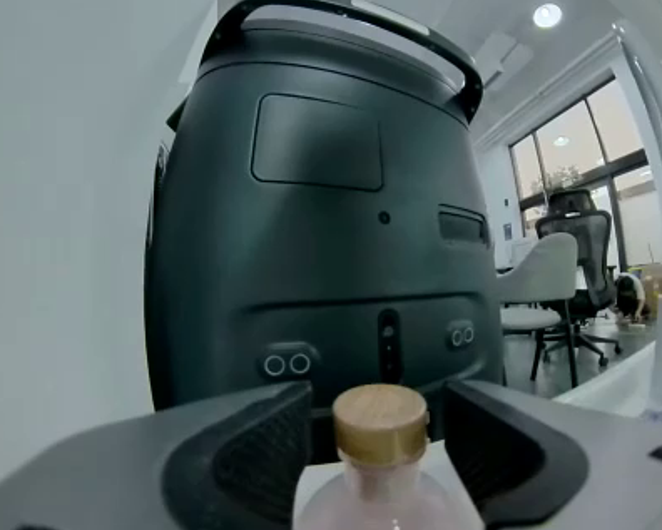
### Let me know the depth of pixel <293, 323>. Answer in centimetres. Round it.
I'd say 25 cm.

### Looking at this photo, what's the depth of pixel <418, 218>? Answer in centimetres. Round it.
The depth is 30 cm.

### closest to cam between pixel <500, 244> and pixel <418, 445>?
That would be pixel <418, 445>.

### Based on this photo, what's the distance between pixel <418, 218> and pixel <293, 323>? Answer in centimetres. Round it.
About 20 cm, straight-line.

